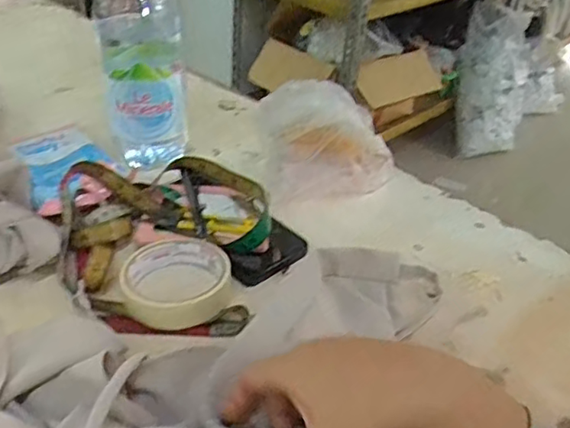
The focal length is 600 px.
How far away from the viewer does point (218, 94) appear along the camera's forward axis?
2.681ft

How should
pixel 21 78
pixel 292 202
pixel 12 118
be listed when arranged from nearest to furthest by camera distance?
pixel 292 202
pixel 12 118
pixel 21 78

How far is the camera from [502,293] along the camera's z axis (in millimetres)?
519

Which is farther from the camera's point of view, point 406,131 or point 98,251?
point 406,131

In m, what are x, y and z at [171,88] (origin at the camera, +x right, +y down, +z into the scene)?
(-0.115, -0.127, 0.605)

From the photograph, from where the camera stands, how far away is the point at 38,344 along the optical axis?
1.340 feet

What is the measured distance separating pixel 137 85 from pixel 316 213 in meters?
0.22

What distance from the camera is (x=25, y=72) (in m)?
0.90

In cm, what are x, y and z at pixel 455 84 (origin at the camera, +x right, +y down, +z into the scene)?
(63.2, -48.0, 221.2)

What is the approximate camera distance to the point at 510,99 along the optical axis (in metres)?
2.25

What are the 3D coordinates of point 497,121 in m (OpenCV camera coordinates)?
(0.799, -0.346, 2.242)

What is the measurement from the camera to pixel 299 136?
0.59 meters

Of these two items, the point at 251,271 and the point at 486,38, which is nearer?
the point at 251,271

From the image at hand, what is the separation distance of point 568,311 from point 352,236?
20.2 centimetres

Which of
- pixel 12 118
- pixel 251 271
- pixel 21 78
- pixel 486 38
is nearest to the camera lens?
pixel 251 271

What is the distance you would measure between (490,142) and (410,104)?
34.8 centimetres

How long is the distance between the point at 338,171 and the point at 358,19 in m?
1.16

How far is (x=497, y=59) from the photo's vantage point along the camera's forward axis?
231.5cm

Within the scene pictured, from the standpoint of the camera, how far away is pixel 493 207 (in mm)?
2617

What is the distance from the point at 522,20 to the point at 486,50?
0.22m

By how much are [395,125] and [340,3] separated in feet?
2.43

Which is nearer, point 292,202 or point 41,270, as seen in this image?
point 41,270

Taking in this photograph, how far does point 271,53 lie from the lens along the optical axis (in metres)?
1.92
